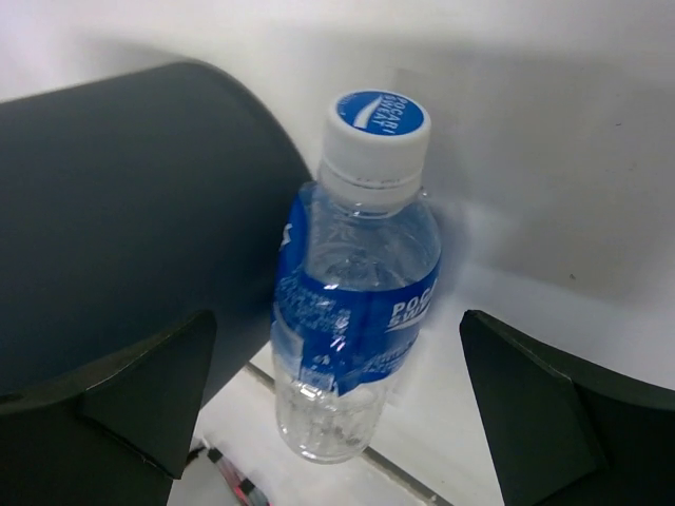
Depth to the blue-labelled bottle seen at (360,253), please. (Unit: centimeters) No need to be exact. 13 cm
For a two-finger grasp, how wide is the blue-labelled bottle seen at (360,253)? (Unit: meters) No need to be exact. 0.05 m
